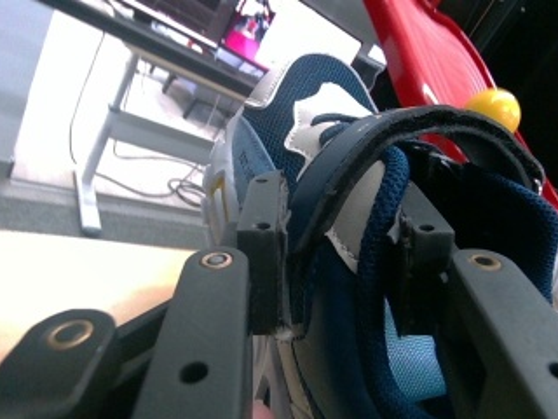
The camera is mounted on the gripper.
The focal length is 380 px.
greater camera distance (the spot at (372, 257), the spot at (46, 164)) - The spot at (46, 164)
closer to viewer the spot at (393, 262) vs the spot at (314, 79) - The spot at (393, 262)
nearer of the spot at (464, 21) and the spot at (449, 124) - The spot at (449, 124)
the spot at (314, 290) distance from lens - 9.0 cm
